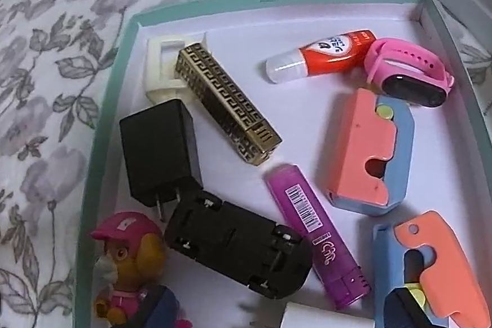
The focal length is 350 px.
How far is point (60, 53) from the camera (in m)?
0.27
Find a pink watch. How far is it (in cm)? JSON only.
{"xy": [412, 74], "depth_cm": 17.6}
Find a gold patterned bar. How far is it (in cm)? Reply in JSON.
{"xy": [228, 105], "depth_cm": 18.4}
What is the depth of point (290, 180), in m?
0.19
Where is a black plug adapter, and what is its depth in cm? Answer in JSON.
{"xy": [158, 153], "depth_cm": 18.2}
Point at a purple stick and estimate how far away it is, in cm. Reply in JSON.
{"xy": [316, 240], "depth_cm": 17.3}
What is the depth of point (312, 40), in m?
0.23
